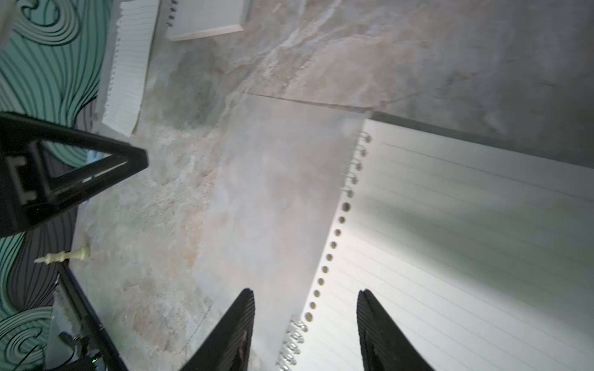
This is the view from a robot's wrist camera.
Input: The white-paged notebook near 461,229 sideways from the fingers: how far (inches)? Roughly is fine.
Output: Right 4 in
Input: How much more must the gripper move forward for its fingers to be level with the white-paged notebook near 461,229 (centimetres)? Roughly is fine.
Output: 4 cm
